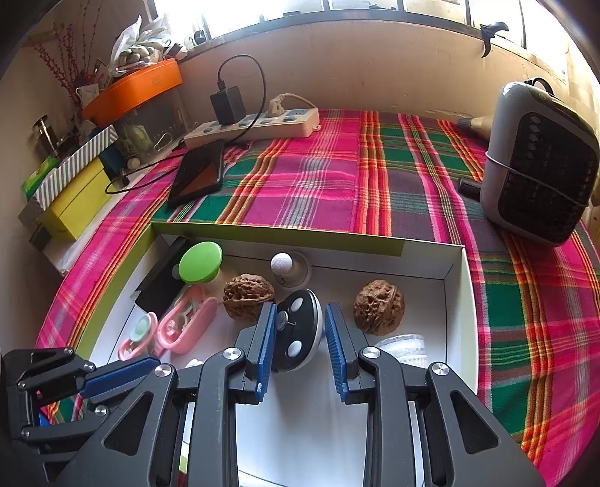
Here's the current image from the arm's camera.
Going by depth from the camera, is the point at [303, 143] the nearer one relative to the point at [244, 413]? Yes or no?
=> No.
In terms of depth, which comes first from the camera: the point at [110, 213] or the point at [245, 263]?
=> point at [245, 263]
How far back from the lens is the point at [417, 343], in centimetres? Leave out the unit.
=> 9.0
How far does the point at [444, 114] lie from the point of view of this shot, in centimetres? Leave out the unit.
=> 33.2
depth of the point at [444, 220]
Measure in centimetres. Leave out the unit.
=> 16.9
